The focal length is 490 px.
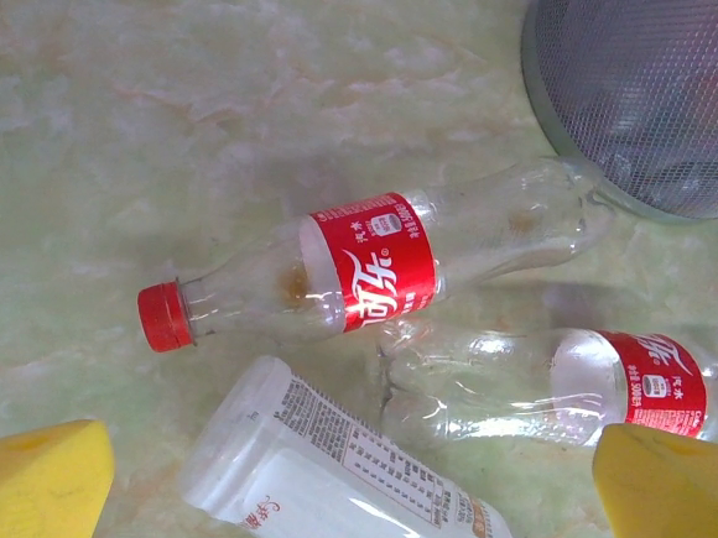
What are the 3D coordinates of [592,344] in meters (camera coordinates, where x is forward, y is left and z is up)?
(0.249, -0.118, -0.038)

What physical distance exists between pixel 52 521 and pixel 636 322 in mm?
331

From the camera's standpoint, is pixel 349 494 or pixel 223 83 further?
pixel 223 83

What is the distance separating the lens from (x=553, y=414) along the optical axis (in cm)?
23.9

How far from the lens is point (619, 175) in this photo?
0.300 m

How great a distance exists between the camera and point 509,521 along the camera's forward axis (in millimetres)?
271

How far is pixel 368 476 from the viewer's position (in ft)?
0.650

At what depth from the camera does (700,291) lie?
0.334 m

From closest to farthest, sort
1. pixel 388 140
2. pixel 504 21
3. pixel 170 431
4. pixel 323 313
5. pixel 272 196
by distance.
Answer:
pixel 323 313, pixel 170 431, pixel 272 196, pixel 388 140, pixel 504 21

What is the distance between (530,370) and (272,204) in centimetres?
16.2

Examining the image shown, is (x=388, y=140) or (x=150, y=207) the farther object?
(x=388, y=140)

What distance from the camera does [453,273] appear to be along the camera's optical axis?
0.762 ft

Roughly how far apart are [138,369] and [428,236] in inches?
6.14

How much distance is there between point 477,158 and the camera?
12.15 inches

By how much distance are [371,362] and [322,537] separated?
9.8 cm

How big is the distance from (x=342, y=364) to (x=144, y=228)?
12.7 cm

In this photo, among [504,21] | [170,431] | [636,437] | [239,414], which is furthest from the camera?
[504,21]

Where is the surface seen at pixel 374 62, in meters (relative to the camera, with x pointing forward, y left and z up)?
(0.303, -0.010, 0.129)

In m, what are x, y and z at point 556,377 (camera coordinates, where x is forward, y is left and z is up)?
(0.246, -0.099, -0.054)

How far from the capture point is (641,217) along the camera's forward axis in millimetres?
333

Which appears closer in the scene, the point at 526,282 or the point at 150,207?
the point at 150,207

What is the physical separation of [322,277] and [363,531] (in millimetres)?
102

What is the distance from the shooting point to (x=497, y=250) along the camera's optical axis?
0.786ft
